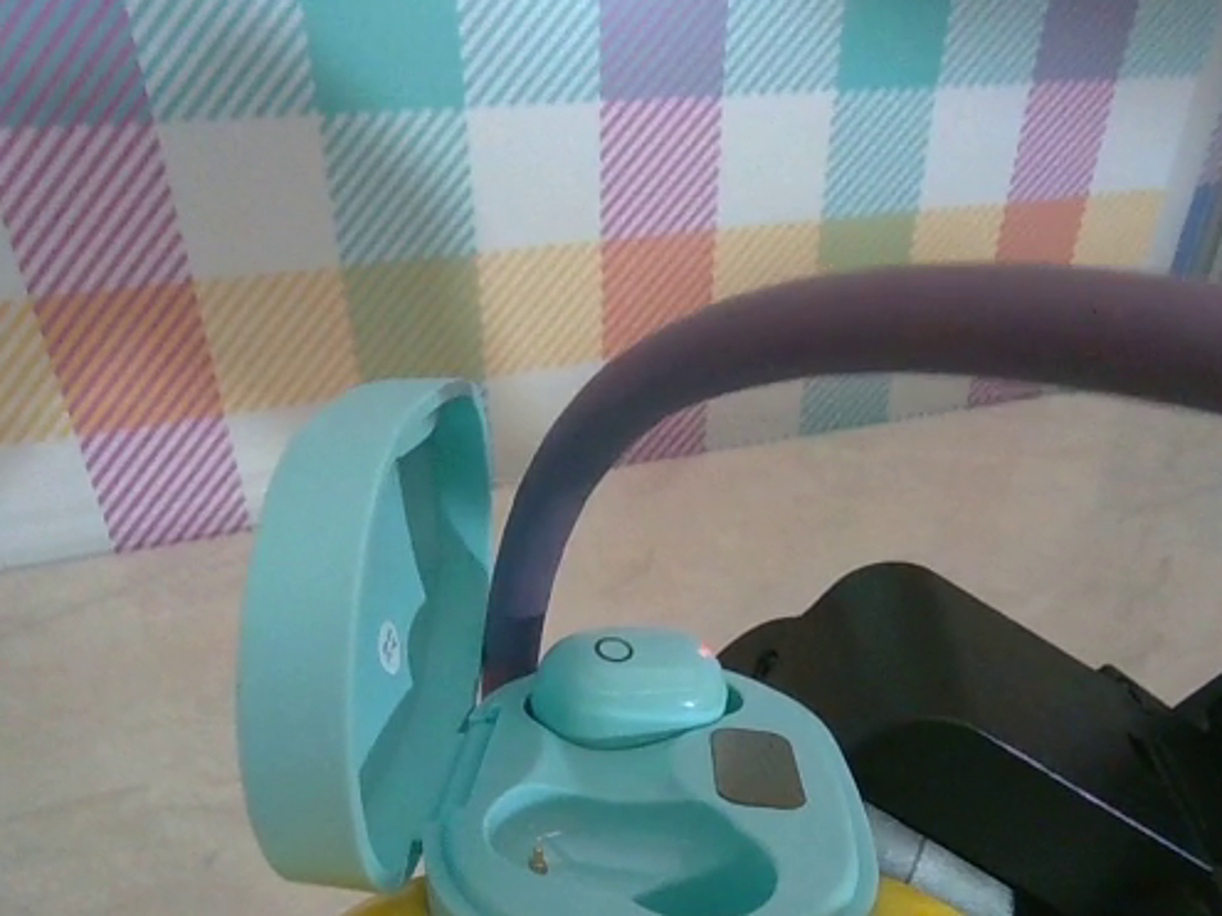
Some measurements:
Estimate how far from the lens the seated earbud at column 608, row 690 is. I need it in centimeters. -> Somewhere near 9.6 cm.
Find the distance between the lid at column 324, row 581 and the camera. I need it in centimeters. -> Maybe 6.0 cm.
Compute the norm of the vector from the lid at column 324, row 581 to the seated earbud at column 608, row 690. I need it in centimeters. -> About 4.1 cm, straight-line.
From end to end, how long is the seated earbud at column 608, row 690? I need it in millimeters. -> Around 20 mm, longest side.
